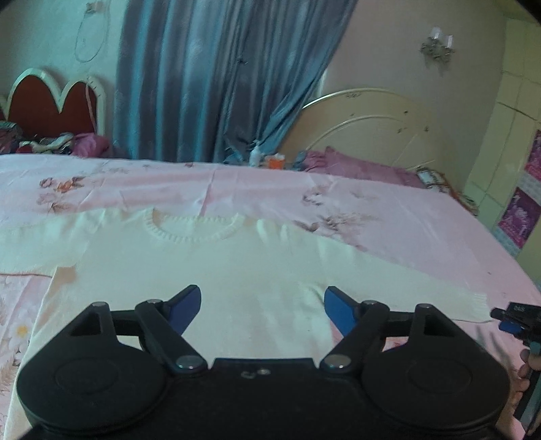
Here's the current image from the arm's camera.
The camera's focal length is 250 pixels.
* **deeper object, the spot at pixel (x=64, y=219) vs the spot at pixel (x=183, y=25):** The spot at pixel (x=183, y=25)
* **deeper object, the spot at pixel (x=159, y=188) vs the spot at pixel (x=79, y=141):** The spot at pixel (x=79, y=141)
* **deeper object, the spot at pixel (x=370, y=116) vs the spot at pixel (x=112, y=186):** The spot at pixel (x=370, y=116)
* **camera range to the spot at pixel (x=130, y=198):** 429 mm
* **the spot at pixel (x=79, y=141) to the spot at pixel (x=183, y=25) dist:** 1007 mm
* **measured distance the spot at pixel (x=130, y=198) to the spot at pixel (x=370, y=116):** 1710 mm
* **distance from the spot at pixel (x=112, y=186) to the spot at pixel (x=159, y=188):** 104 mm
